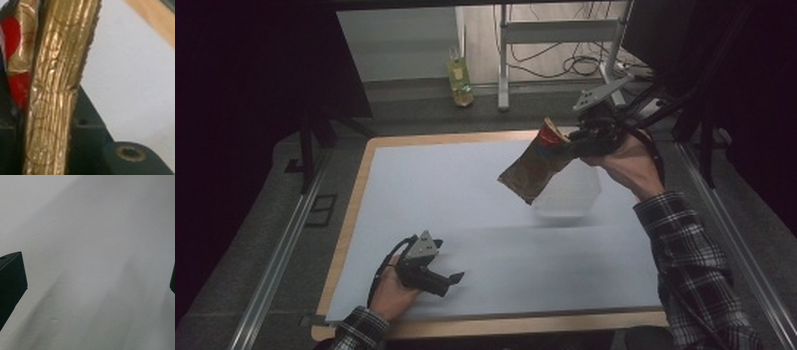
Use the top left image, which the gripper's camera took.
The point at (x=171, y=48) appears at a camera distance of 47.4 cm.
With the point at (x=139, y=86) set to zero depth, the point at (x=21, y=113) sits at -35.1 cm.
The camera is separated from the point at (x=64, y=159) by 7.5 cm.
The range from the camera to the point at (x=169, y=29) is 51.1 cm.
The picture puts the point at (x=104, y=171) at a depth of 7.2 cm.
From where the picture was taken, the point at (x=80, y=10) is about 7.6 cm away.
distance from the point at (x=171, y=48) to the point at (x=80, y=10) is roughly 41.3 cm
